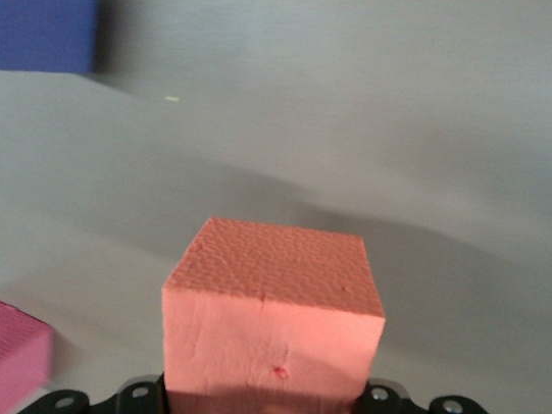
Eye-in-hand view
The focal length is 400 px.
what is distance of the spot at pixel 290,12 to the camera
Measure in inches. 7.4 inches
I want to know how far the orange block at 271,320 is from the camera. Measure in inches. 4.1 inches
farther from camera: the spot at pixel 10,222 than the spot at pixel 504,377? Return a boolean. true
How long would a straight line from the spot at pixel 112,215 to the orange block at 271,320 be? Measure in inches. 7.2 inches
